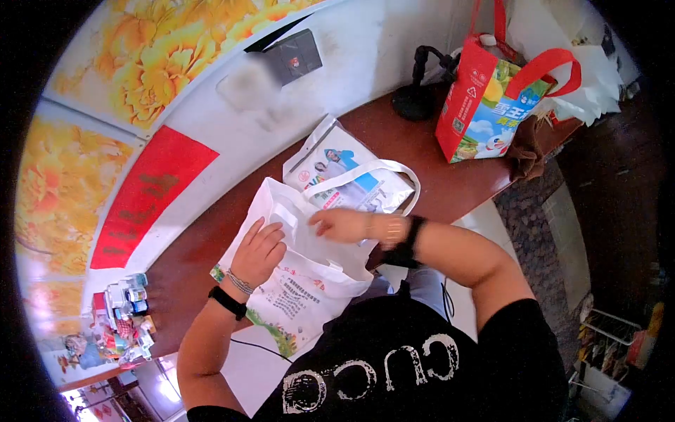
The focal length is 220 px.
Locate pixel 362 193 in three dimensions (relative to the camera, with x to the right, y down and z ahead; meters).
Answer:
(0.037, -0.068, 0.452)

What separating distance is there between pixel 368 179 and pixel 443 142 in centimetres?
19.1

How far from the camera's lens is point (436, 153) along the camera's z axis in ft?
1.541

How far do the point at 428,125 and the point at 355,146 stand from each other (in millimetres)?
212

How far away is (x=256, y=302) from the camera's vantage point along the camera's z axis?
51.2cm

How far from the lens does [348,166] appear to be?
0.463m

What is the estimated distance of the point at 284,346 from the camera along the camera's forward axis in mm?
492

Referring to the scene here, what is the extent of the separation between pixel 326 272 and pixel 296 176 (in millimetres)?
251

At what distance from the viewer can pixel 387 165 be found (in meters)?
0.452

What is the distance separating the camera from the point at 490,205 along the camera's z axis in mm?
1325

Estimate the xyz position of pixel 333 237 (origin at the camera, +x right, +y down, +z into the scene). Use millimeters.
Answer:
(-19, 20, 380)

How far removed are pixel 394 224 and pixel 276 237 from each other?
186 mm

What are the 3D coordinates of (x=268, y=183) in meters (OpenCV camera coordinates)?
(-0.150, -0.085, 0.403)

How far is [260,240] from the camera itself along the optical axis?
1.060ft

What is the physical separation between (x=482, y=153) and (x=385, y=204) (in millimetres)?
246

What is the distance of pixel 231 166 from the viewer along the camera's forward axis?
467 mm

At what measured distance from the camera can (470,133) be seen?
0.330m
